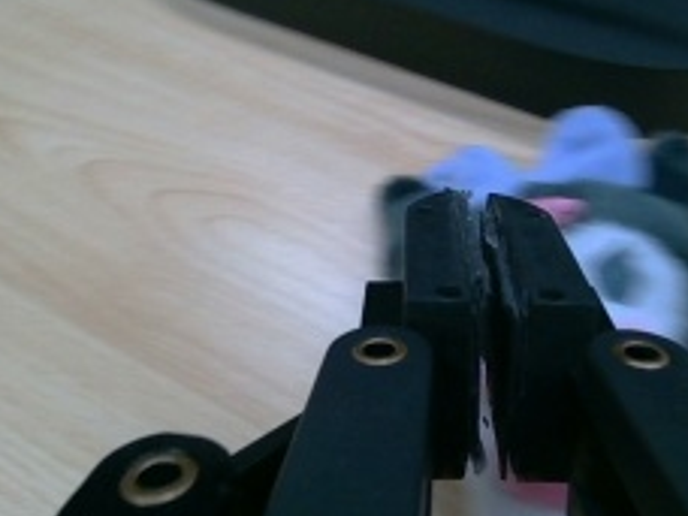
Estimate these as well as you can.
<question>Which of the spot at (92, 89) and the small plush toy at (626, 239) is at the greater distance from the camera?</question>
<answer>The spot at (92, 89).</answer>
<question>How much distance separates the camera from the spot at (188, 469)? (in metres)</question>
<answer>Approximately 0.062 metres.</answer>
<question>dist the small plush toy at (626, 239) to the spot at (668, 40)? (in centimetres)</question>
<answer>Approximately 16.4 centimetres.</answer>
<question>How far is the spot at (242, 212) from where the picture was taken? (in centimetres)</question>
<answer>Approximately 20.8 centimetres.</answer>
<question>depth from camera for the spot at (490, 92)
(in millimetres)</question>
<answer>Approximately 226 millimetres.</answer>
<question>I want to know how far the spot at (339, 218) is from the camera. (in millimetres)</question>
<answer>Approximately 203 millimetres.</answer>
